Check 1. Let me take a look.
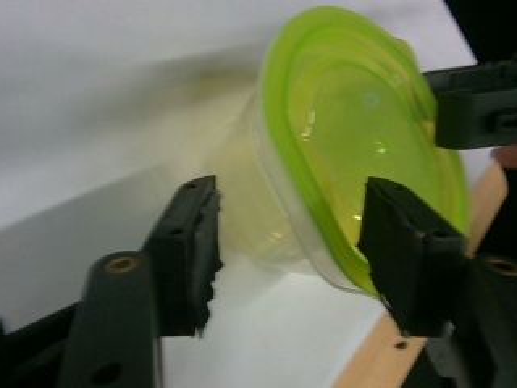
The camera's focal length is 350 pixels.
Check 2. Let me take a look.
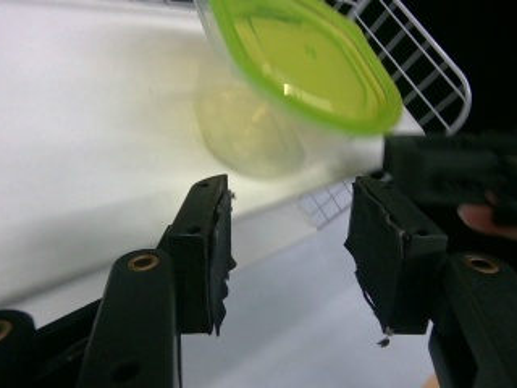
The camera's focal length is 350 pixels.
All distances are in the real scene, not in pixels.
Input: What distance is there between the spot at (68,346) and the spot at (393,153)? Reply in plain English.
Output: Looks like 5.9 inches.
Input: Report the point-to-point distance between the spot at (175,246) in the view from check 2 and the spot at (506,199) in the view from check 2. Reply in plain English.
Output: My estimate is 5.7 inches.
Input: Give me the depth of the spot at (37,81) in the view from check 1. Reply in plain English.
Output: Maybe 4.8 inches.
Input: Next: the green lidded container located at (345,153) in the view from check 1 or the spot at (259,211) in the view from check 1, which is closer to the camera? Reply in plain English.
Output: The closer one is the green lidded container located at (345,153) in the view from check 1.
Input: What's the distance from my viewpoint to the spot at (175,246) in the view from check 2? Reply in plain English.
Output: 2.9 inches.
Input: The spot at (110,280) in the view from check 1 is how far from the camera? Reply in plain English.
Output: Estimated at 2.5 inches.
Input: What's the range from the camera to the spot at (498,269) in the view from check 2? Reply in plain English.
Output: Its depth is about 2.7 inches.
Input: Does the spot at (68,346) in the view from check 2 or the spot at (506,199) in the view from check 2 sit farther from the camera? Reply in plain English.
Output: The spot at (506,199) in the view from check 2 lies farther out.
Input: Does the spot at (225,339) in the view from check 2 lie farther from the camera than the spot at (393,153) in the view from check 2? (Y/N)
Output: Y
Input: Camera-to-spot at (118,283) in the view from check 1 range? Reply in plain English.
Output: 2.5 inches, roughly.
